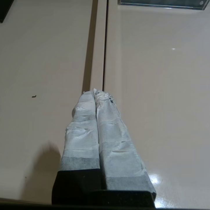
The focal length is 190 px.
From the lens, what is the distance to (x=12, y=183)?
182 mm

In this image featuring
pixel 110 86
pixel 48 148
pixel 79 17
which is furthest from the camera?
pixel 79 17

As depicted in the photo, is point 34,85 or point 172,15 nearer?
point 34,85

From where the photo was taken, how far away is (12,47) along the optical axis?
0.27m

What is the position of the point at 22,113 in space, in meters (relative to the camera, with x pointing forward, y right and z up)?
(0.223, -0.104, -0.011)

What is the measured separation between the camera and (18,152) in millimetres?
199

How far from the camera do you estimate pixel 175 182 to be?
0.20 m

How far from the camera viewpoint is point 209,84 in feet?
0.89

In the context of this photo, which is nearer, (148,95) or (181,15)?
(148,95)

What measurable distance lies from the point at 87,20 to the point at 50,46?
0.09 metres

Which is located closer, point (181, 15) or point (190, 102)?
point (190, 102)

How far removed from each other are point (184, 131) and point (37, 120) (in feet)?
0.58

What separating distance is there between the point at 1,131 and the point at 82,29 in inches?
8.08

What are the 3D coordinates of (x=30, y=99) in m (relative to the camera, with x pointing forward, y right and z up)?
(0.233, -0.097, 0.006)

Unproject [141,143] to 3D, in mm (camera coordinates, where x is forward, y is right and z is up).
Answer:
(221, 40, -44)

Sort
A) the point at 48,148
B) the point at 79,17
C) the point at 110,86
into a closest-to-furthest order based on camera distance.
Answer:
the point at 48,148
the point at 110,86
the point at 79,17

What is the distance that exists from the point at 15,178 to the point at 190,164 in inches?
7.42

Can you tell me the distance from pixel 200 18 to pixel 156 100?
8.03 inches

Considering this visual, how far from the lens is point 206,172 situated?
8.39 inches

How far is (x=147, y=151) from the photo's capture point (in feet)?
0.71

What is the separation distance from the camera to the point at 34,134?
0.21 m

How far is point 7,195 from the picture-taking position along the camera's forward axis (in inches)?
6.95

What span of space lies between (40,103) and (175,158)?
17.1 centimetres
